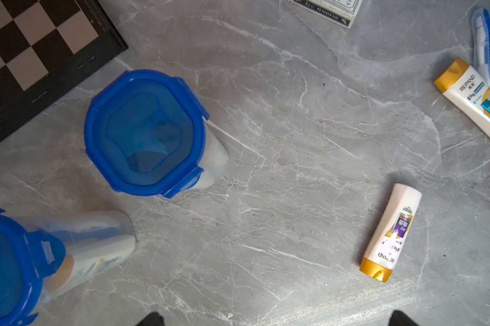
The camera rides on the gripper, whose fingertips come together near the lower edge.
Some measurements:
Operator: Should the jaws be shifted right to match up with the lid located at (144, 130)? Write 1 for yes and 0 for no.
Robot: 0
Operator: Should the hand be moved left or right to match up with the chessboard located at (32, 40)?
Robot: That's left.
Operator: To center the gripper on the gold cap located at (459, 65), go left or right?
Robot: Right for the gold cap located at (459, 65).
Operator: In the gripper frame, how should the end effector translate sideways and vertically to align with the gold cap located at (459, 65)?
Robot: Go 24 cm right and 9 cm up.
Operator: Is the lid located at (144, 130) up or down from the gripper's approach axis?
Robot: Go up.
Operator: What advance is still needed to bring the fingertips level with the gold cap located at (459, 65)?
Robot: Around 27 cm forward.
